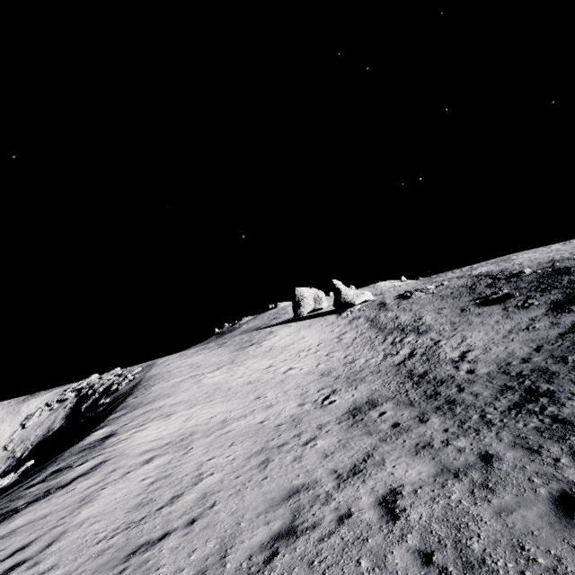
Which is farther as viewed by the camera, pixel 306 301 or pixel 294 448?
pixel 306 301

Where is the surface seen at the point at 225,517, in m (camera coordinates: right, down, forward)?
(-1.62, 5.96, 7.44)

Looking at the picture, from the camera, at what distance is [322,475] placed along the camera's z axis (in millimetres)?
8562

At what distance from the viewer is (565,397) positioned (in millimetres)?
9828

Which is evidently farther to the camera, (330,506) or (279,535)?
(330,506)

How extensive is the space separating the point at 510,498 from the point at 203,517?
23.8ft

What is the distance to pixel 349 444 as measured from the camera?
34.6 ft

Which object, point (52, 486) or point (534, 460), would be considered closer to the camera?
point (534, 460)

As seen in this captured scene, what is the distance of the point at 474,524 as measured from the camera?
526 cm

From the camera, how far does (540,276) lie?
3122cm

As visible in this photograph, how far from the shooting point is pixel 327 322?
4559cm

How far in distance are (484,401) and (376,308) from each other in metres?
34.0

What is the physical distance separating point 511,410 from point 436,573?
25.6 ft

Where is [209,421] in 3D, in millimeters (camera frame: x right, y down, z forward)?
(-4680, 8088, 17312)

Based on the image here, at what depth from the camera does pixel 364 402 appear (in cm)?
1570

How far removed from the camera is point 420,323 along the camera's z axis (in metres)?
32.0

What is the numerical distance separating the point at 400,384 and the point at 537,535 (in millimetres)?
13369

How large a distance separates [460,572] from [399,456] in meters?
4.51

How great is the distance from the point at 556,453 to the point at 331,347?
26.7m

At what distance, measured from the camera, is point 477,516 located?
17.9 feet

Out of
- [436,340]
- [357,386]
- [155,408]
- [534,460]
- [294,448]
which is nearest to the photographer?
[534,460]

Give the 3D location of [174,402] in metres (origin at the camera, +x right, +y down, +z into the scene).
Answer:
(-9.10, 9.24, 23.20)

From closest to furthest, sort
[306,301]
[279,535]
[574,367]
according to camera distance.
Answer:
[279,535], [574,367], [306,301]
